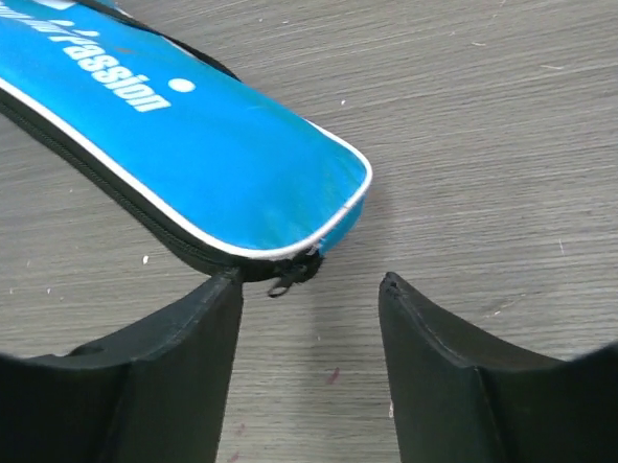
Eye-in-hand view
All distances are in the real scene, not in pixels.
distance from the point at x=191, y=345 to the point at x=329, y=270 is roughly 158 mm
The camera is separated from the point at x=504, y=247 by 224 mm.
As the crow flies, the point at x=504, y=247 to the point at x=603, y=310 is 56 mm.
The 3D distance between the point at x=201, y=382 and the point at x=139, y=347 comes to 27 mm.
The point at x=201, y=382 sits 101 mm from the camera.
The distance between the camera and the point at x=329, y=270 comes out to 245 mm.
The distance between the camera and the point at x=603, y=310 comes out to 202 mm.
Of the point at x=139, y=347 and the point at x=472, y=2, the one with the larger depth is the point at x=472, y=2.
